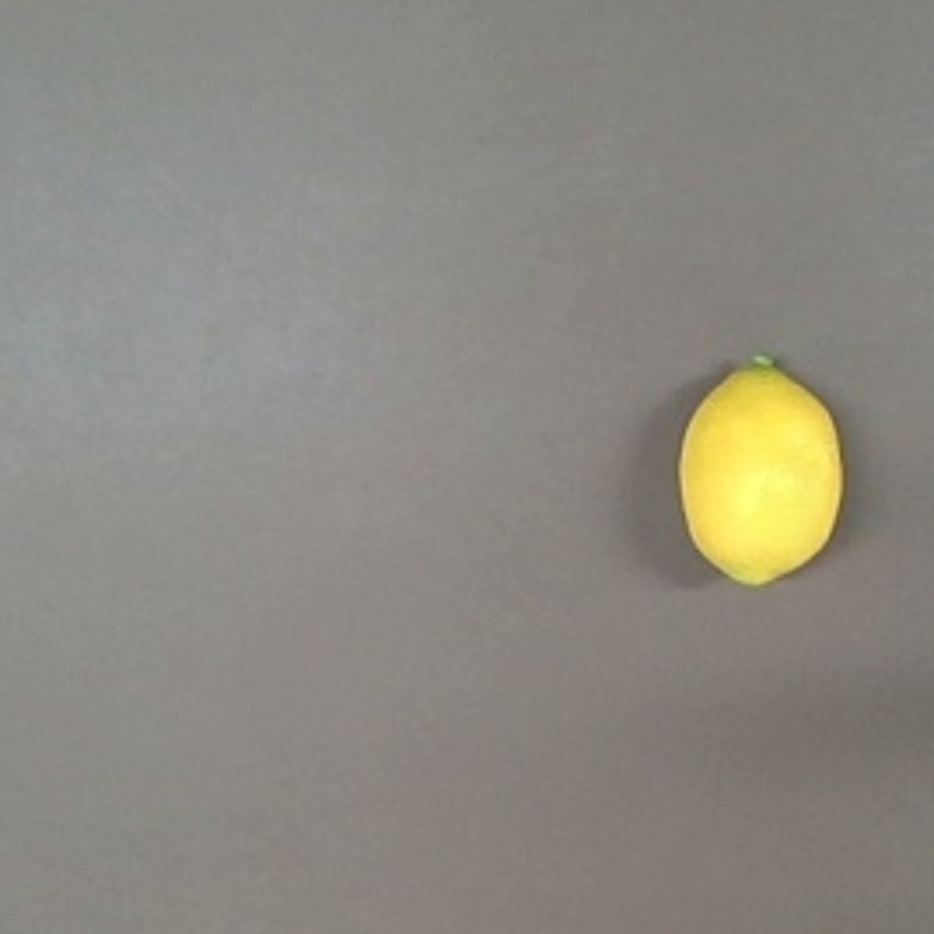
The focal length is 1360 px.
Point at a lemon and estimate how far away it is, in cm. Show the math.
Location: (764, 470)
Endpoints: (692, 545), (828, 409)
Span in pixels = sqrt((828 - 692)^2 + (545 - 409)^2) = 192 px
Real span: about 7.7 cm
Depth = focal length * real span / span in pixels = 1360 * 7.7 / 192 = 54.5 cm
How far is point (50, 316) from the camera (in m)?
0.575
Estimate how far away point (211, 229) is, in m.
0.566
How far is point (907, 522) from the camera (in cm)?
58.4
